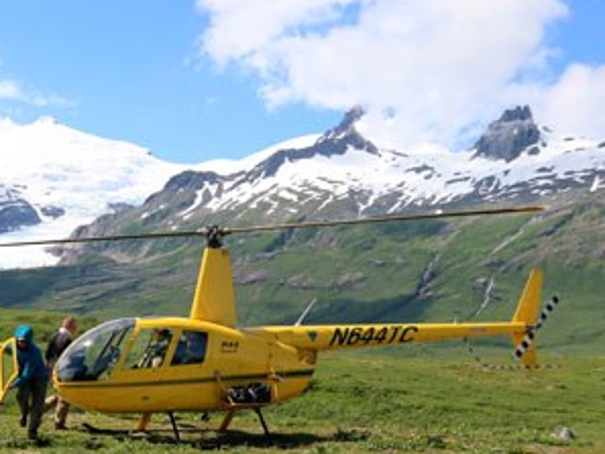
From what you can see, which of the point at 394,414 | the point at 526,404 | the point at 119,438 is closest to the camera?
the point at 119,438

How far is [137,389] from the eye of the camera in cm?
2790

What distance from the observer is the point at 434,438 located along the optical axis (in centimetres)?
3159

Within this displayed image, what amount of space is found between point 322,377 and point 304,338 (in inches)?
1045

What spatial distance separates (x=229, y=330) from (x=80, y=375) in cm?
488

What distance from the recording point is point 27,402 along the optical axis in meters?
26.6

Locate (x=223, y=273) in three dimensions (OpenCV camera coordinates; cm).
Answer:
(-249, 147, 3016)

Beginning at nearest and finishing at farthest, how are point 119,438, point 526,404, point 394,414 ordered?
point 119,438 < point 394,414 < point 526,404

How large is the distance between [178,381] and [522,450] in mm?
10620

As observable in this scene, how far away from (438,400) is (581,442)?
20.8 metres

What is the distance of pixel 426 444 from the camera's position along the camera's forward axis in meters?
29.5

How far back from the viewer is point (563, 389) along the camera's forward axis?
69307 mm

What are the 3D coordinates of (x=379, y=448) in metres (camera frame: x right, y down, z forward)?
(2.21, 6.39, 27.93)

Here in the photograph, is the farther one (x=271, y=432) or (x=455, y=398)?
(x=455, y=398)

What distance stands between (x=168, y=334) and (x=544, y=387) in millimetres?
46196

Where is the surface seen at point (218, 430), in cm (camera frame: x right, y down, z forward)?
(-267, 650, 3069)

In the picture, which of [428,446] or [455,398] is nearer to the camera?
[428,446]

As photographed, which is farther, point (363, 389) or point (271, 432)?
point (363, 389)

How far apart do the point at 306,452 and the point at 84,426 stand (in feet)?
25.5

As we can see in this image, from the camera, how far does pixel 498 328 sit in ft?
119

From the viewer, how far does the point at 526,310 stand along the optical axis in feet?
126

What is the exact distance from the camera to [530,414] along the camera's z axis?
57672mm

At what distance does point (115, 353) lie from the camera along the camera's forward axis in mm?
27556
